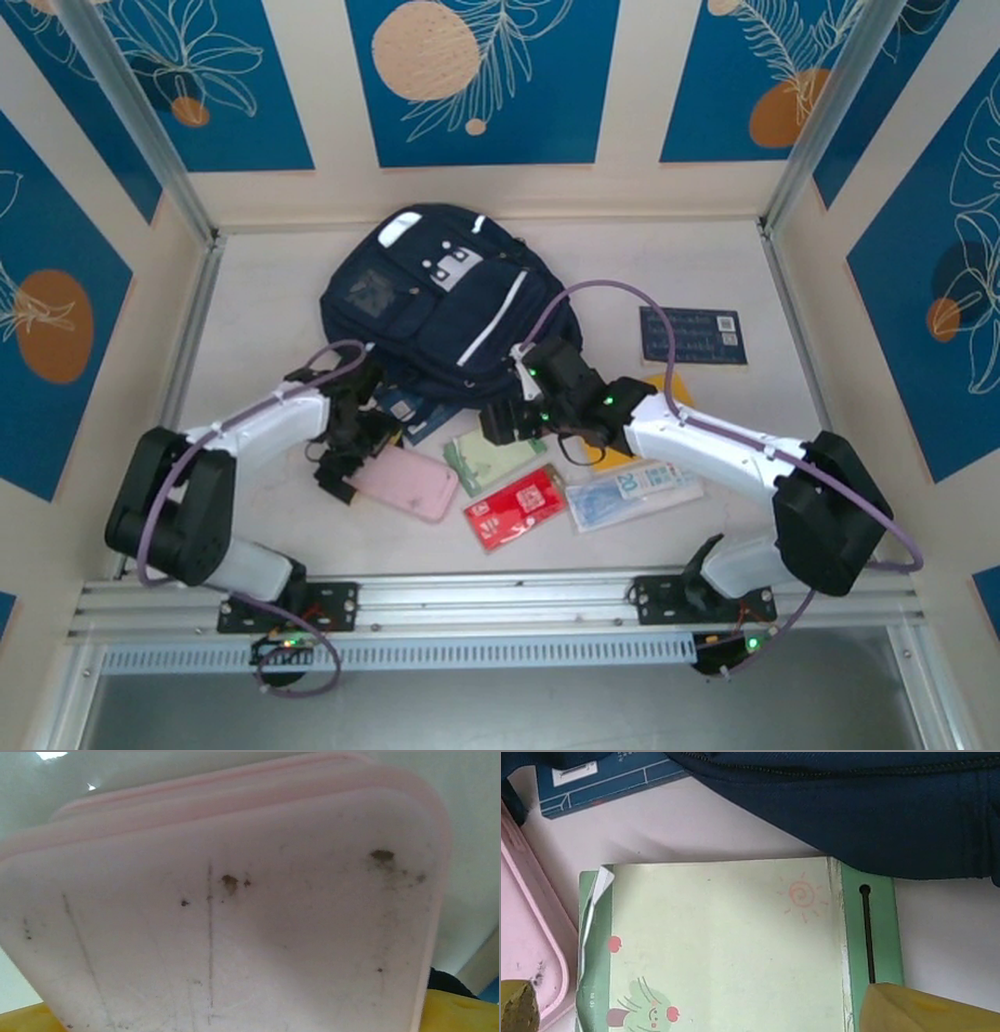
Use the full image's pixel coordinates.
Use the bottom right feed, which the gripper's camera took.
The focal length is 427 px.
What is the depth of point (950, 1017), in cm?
7.3
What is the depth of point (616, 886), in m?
0.204
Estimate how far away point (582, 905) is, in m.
0.206
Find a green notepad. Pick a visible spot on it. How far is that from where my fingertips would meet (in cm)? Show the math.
Where the fingertips would meet: at (698, 1002), depth ≈ 9.4 cm
Green notepad: at (728, 965), depth ≈ 18.8 cm
Ahead = object depth - fingertip depth = 18.8 - 9.4 = 9.4 cm
Right of the fingertips ≈ 1.5 cm
Down from the fingertips ≈ 1.7 cm
Total distance = √(ahead² + right² + down²) = √(9.4² + 1.5² + 1.7²) = 9.7 cm
